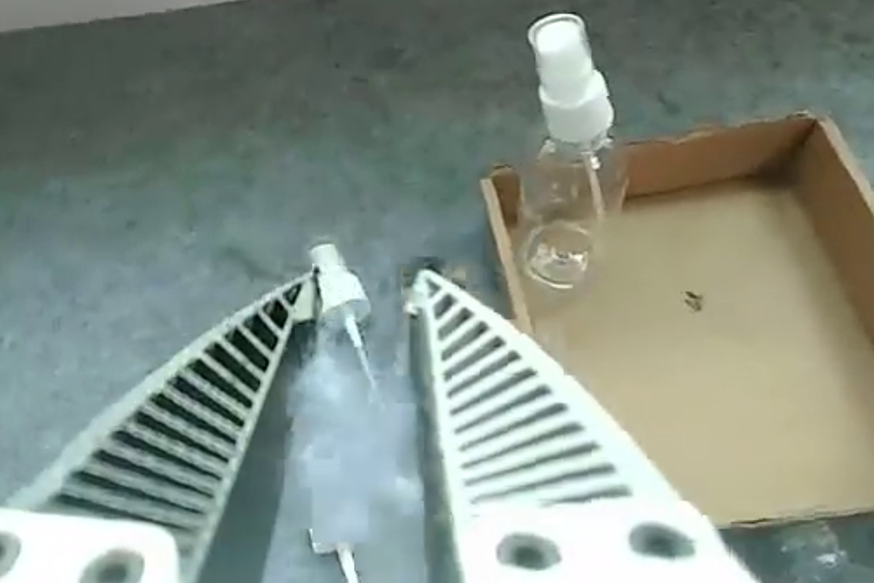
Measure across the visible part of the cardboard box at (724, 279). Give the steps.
Actual span ≈ 16.4 cm
Edges: (724, 128), (724, 522)
Span in pixels = 522 - 128 = 394 px
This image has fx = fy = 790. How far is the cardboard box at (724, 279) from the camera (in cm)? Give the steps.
Distance from the camera = focal length × actual span / span in pixels = 790 × 16.4 / 394 = 32.9 cm
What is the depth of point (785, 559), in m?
0.29
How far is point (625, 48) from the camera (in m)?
0.43
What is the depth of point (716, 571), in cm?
7.1
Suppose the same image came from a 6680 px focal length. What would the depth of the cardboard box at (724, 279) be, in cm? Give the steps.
Distance from the camera = focal length × actual span / span in pixels = 6680 × 16.4 / 394 = 278.1 cm
